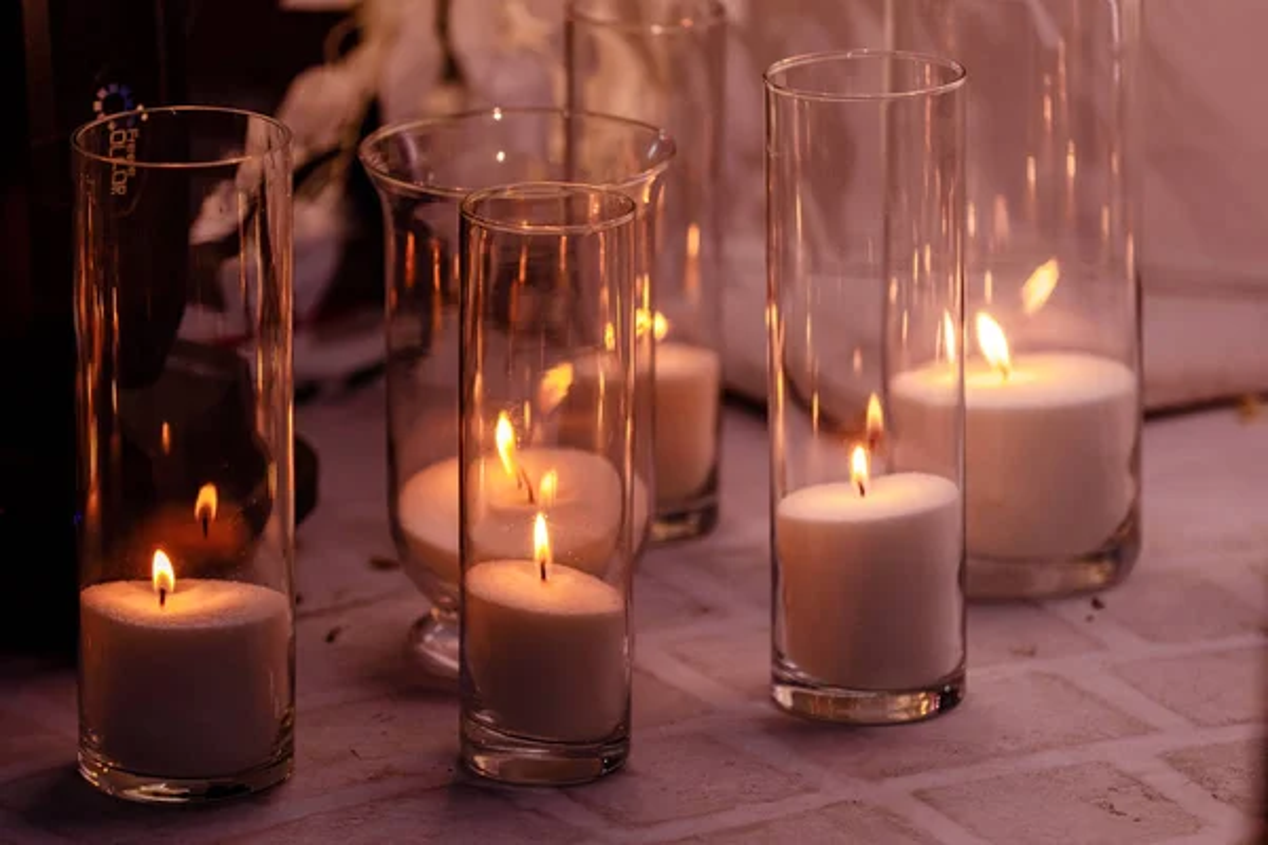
the glass rim at (497, 115) → the white pillar candle at (1030, 448) length	0.27 meters
the glass base at (180, 784) max extent	0.08 meters
the glass rim at (497, 115) span	0.13 meters
the glass base at (180, 784) depth	1.40 meters
the glass rim at (497, 115) depth from viewpoint	1.55 meters
the lit candle at (871, 579) observed depth	1.46 meters
